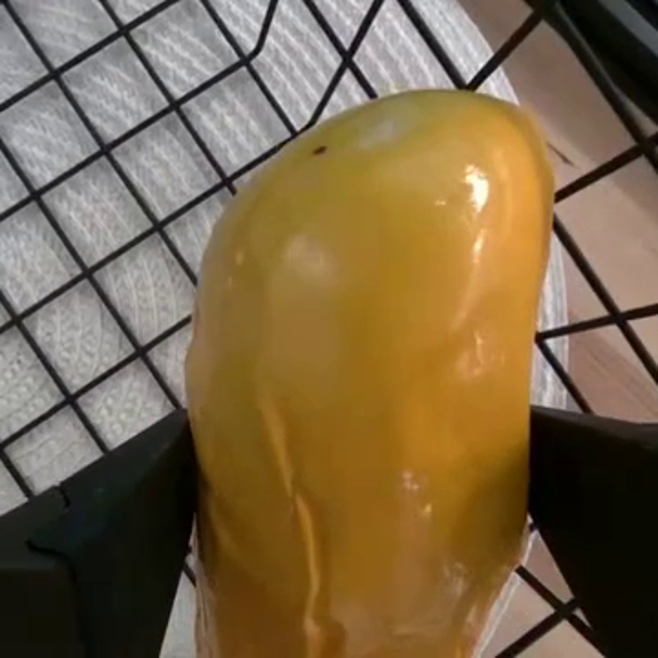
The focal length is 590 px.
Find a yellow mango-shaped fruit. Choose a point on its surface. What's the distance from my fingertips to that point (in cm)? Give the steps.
Where the fingertips would meet: pixel (355, 432), depth ~ 10.9 cm
Yellow mango-shaped fruit: pixel (366, 366), depth ~ 7.6 cm
Forward = object depth - fingertip depth = 7.6 - 10.9 = -3.3 cm
Right of the fingertips ~ -0.2 cm
Down from the fingertips ~ -1.4 cm
Distance = sqrt(forward**2 + right**2 + down**2) = sqrt((-3.3)**2 + (-0.2)**2 + (-1.4)**2) = 3.6 cm
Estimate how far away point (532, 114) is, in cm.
19.6
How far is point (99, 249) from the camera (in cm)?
18.4
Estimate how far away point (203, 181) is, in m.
0.19
